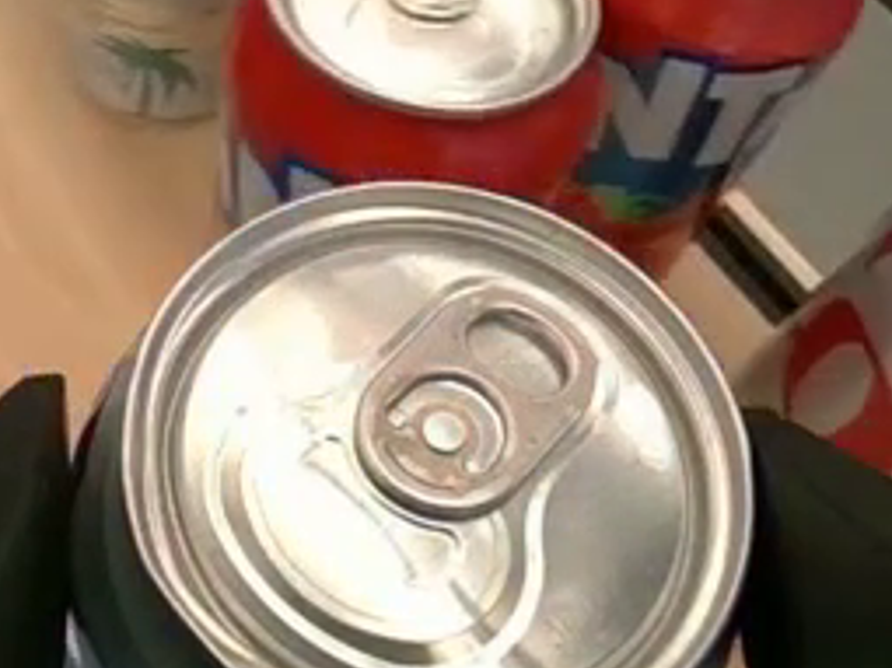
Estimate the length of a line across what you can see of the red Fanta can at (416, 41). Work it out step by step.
Actual size ≈ 5.9 cm
Edges: (232, 50), (596, 34)
Size in the image = √((596 - 232)² + (50 - 34)²) = 364 px
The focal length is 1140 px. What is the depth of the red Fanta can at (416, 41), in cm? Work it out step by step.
Distance from the camera = focal length · actual size / size in the image = 1140 · 5.9 / 364 = 18.5 cm
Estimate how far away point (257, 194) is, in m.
0.195
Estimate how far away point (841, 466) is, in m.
0.091
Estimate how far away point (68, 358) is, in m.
0.269
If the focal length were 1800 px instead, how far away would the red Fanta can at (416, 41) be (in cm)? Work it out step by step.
Distance from the camera = focal length · actual size / size in the image = 1800 · 5.9 / 364 = 29.2 cm
